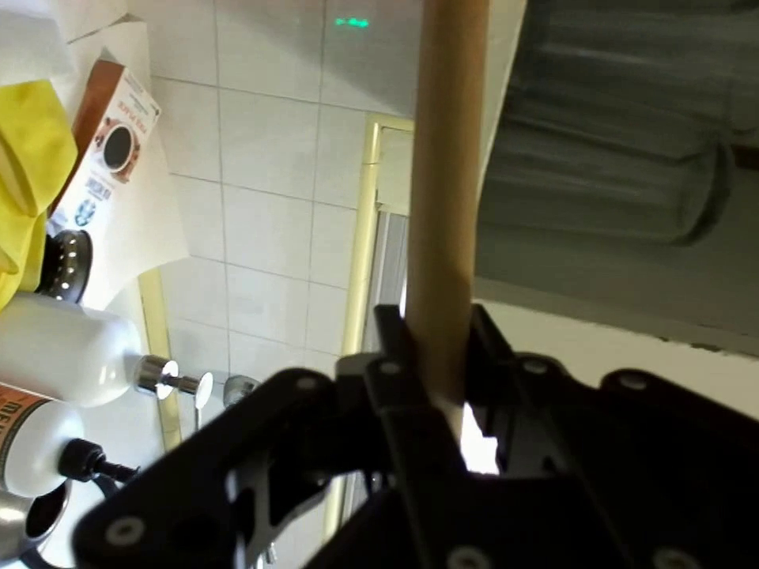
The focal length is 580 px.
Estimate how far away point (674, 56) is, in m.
0.345
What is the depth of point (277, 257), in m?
0.711
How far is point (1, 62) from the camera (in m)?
0.417
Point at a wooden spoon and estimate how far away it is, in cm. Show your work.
Pixel: (448, 169)
Edges: (409, 216), (475, 220)
Size in pixels = sqrt((475 - 409)**2 + (220 - 216)**2) = 66 px
Physical size ~ 1.8 cm
Depth = focal length * physical size / size in pixels = 580 * 1.8 / 66 = 15.8 cm
